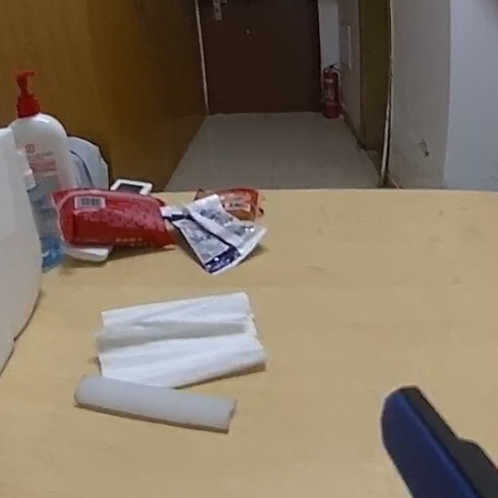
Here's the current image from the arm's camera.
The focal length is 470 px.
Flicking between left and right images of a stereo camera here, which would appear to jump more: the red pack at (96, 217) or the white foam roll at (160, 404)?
The white foam roll.
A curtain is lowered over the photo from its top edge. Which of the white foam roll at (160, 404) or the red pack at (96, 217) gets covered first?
The red pack.
